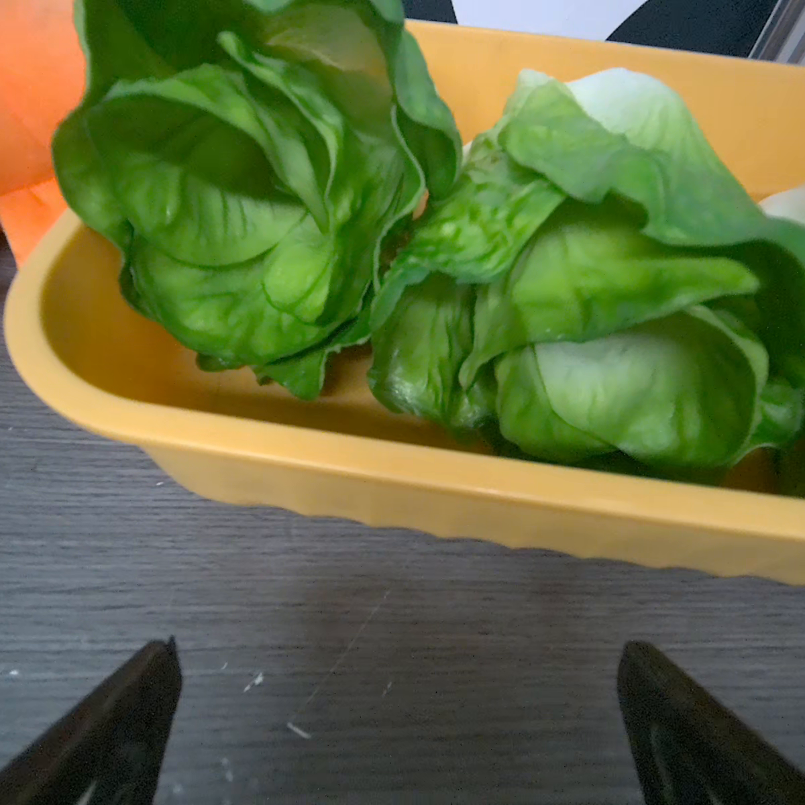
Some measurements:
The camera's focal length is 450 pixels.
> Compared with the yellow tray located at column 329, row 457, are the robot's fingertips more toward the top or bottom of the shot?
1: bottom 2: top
1
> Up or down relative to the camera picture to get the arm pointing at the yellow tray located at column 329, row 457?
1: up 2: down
1
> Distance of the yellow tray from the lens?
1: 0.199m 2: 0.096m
2
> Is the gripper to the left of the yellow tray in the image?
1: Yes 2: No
2
